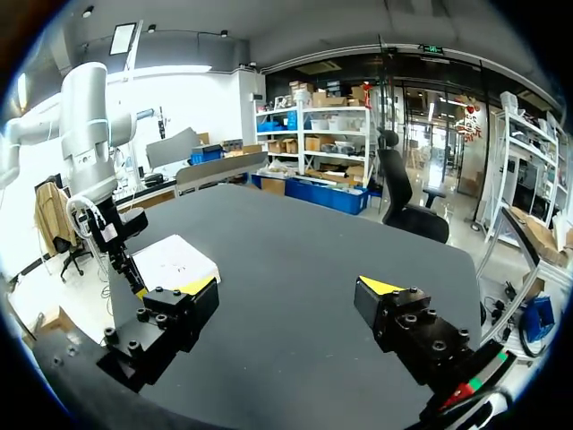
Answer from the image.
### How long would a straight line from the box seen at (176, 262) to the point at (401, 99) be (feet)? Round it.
17

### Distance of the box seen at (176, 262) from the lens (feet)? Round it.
1

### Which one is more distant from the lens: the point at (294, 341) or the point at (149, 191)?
point at (149, 191)

